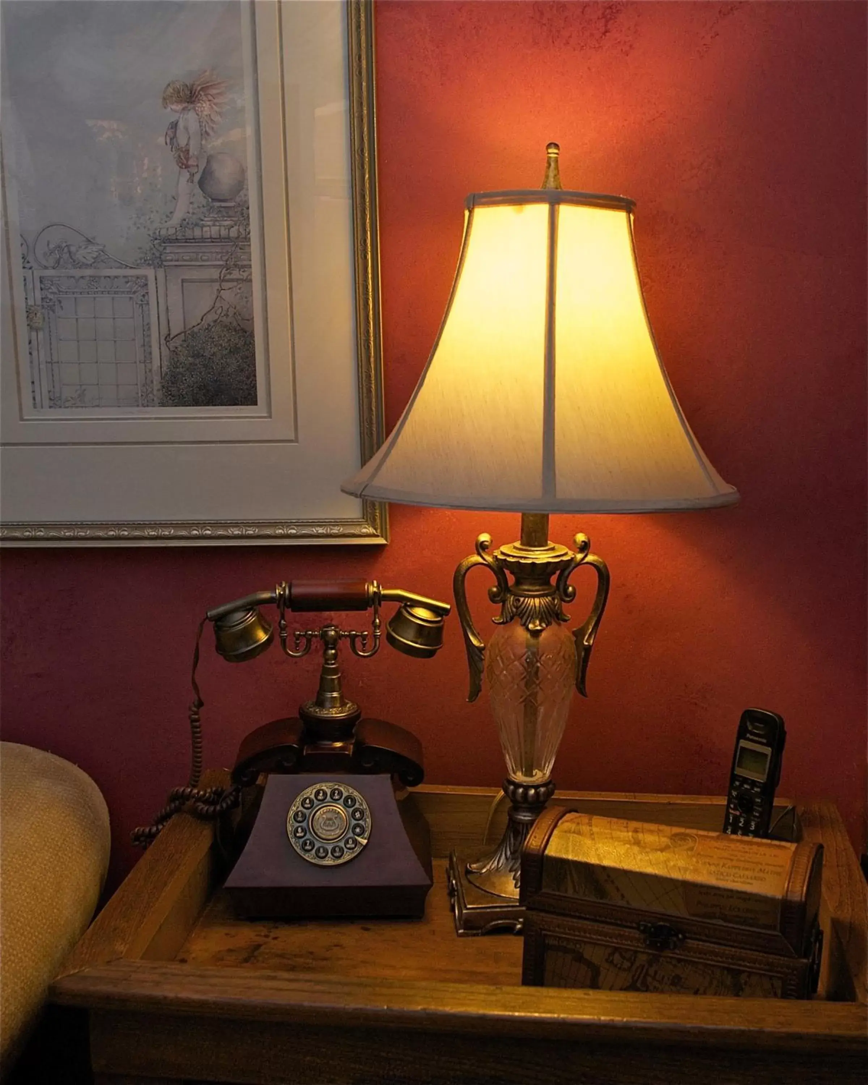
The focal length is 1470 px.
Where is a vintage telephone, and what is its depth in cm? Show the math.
Location: (322, 766)
Opposite edges: (319, 913), (322, 581)
Span in the image = √((322 - 319)² + (913 - 581)²) = 332 px
Real span ≈ 32.3 cm
Depth = focal length · real span / span in the image = 1470 · 32.3 / 332 = 143.0 cm
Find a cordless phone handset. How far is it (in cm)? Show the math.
Location: (754, 774)
Opposite edges: (744, 835), (764, 710)
Span in the image = √((764 - 744)² + (835 - 710)²) = 127 px
Real span ≈ 12.1 cm
Depth = focal length · real span / span in the image = 1470 · 12.1 / 127 = 140.1 cm
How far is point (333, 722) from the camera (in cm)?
144.6
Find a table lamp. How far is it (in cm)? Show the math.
Location: (537, 452)
Opposite edges: (505, 924), (553, 143)
Span in the image = √((553 - 505)² + (924 - 143)²) = 782 px
Real span ≈ 71.4 cm
Depth = focal length · real span / span in the image = 1470 · 71.4 / 782 = 134.2 cm
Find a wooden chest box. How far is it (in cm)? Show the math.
Location: (669, 909)
Opposite edges: (522, 892), (819, 927)
Span in the image = √((819 - 522)² + (927 - 892)²) = 299 px
Real span ≈ 25.6 cm
Depth = focal length · real span / span in the image = 1470 · 25.6 / 299 = 125.9 cm
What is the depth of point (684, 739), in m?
1.654
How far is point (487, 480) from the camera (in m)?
1.302
